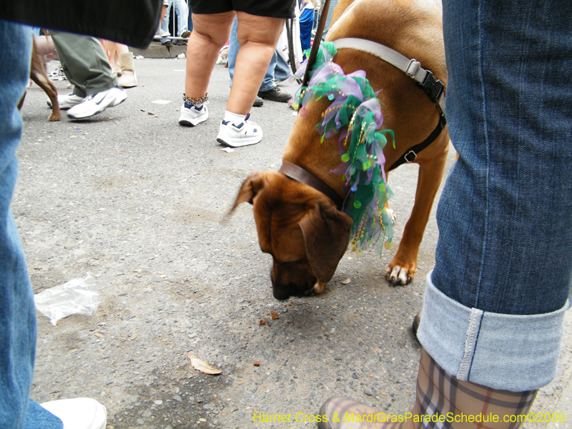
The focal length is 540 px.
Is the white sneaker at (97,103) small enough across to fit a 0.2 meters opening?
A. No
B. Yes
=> B
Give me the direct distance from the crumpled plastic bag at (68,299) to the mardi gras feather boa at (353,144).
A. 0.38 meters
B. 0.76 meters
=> B
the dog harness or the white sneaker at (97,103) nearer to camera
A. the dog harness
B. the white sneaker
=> A
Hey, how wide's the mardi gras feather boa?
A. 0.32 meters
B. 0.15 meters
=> B
